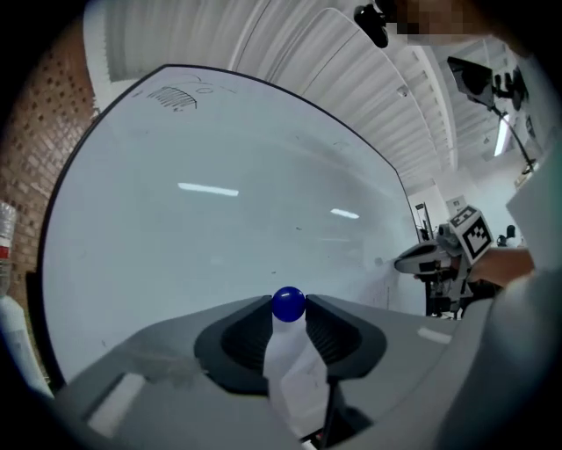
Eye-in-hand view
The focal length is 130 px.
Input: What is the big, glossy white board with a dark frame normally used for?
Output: Writing and drawing with markers
Input: how far is point (210, 177) from point (274, 177) in real life
Output: 88 mm
Input: Does the blue round magnet at (288, 303) fall at a range of less than 200 mm from the camera?
Output: yes
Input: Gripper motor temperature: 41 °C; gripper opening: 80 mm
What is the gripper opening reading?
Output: 80 mm
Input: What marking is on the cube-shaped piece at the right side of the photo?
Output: A black and white square-grid marker
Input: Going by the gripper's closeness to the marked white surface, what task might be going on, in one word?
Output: Whiteboard-tidying
Input: Please verify whether the lens is less than 300 mm from point (335, 279).
Output: yes
